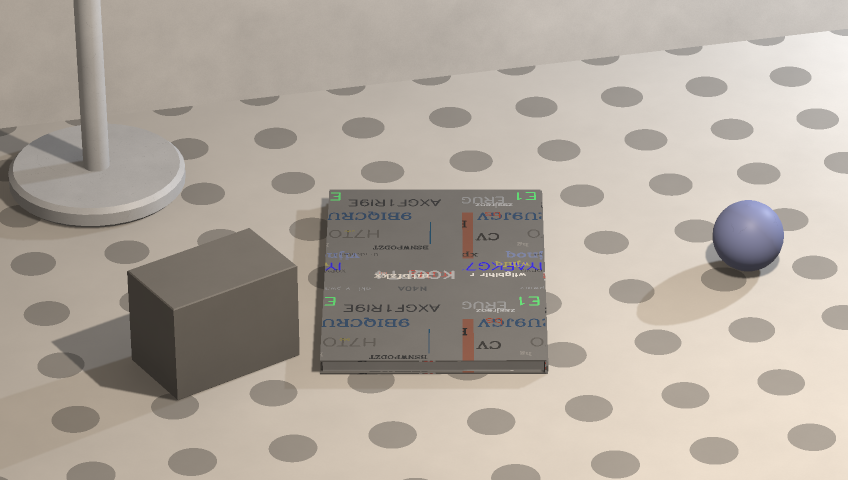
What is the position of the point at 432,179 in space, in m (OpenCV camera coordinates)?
(0.005, -0.038, 2.417)

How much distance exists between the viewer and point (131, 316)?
2225 millimetres

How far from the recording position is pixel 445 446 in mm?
2167

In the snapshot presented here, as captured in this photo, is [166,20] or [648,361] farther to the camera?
[166,20]

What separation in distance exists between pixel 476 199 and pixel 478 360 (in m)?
0.180

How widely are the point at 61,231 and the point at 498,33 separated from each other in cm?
59.7

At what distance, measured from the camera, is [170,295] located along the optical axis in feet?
7.177

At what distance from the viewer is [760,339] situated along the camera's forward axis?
2.258 metres

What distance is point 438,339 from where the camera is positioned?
7.359ft

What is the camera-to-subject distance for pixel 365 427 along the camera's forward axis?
7.163ft

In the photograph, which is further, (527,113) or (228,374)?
(527,113)

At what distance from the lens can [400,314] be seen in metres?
2.266

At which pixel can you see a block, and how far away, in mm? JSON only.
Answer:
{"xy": [213, 313], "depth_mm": 2193}

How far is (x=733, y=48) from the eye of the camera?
2560 mm

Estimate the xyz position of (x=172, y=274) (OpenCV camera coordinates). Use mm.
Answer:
(-144, 20, 2207)

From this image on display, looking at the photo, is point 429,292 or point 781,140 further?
point 781,140

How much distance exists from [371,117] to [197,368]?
332mm

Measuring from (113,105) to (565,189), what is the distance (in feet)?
1.754
